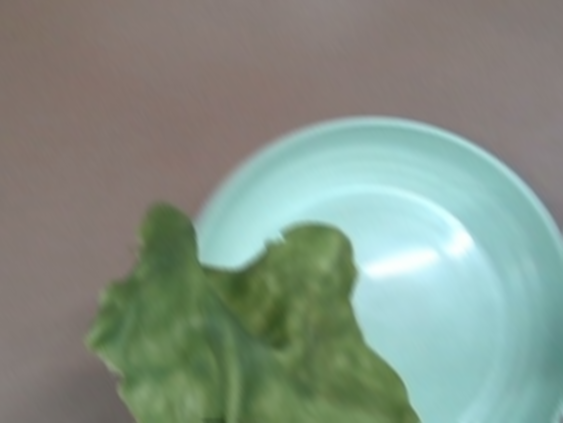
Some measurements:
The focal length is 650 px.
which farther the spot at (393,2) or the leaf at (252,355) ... spot at (393,2)
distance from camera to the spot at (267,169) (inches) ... 13
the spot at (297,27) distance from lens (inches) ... 14
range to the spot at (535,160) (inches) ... 14
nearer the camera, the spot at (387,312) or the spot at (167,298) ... spot at (167,298)
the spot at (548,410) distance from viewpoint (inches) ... 12
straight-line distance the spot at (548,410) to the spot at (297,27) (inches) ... 9
